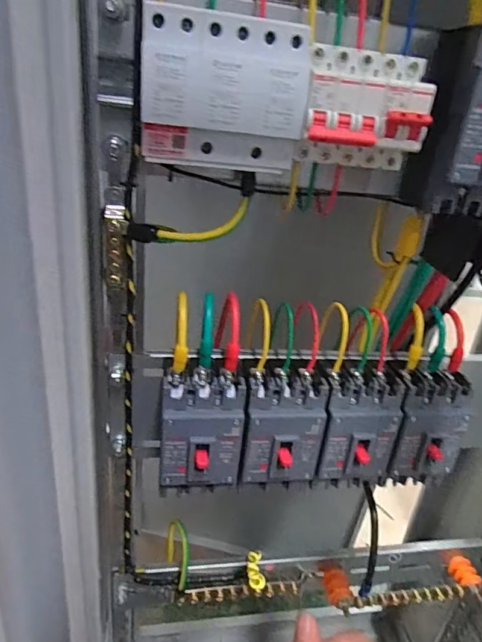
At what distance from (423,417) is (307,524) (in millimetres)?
654

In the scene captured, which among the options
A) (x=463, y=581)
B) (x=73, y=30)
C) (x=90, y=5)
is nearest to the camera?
(x=73, y=30)

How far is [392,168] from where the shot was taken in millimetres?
362

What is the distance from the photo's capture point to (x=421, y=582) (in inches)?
25.45

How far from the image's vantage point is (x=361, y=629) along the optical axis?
3.158 ft

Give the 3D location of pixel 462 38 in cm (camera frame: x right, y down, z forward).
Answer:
(16.5, -21.1, 34.0)

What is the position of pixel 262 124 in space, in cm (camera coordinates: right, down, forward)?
(1.5, -13.5, 31.3)

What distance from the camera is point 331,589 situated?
61.3cm

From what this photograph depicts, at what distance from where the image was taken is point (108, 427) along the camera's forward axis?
48.1 centimetres

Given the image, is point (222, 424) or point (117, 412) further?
point (117, 412)

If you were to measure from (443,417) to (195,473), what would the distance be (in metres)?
0.253

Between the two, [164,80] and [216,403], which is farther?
[216,403]

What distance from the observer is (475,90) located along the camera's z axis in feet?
1.065

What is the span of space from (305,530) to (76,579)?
2.813 ft

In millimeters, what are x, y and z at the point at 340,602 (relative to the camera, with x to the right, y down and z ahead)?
(132, 375, 607)

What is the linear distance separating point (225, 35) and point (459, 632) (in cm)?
91.8

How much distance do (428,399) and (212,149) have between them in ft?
1.036

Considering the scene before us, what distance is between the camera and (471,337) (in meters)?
0.738

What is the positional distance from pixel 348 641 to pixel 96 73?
48.7 cm

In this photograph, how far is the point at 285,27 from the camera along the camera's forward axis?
0.305 meters

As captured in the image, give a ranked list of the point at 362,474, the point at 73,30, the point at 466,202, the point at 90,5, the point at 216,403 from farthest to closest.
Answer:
the point at 362,474 > the point at 216,403 > the point at 466,202 > the point at 90,5 > the point at 73,30

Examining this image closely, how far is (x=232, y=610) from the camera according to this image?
969mm

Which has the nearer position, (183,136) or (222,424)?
(183,136)
